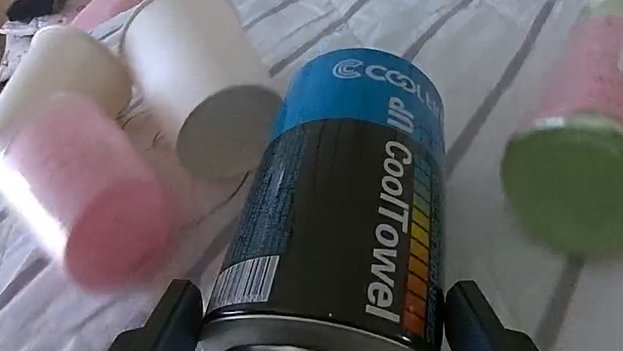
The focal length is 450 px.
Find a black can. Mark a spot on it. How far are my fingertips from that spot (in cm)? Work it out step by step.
Where the fingertips would meet: pixel (324, 299), depth ~ 12.9 cm
Black can: pixel (337, 252), depth ~ 9.9 cm
Forward = object depth - fingertip depth = 9.9 - 12.9 = -3.0 cm
Right of the fingertips ~ 0.3 cm
Down from the fingertips ~ -1.9 cm
Total distance = sqrt(forward**2 + right**2 + down**2) = sqrt((-3.0)**2 + 0.3**2 + (-1.9)**2) = 3.6 cm
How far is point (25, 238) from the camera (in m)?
0.189
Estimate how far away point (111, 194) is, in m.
0.139
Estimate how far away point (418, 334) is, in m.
0.092
